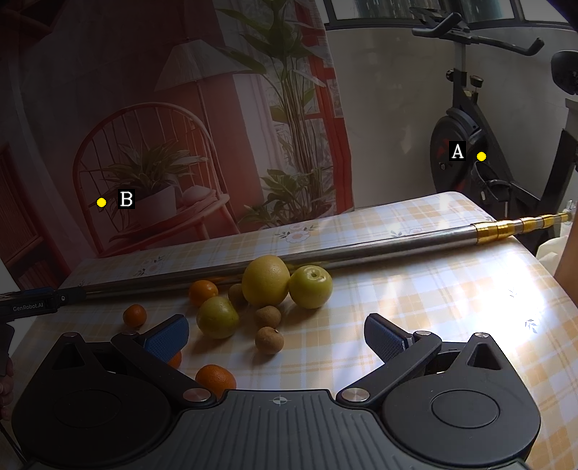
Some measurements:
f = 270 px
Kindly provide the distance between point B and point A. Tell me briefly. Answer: Just about 48.6 inches.
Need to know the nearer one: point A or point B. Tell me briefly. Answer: It looks like point B is nearer.
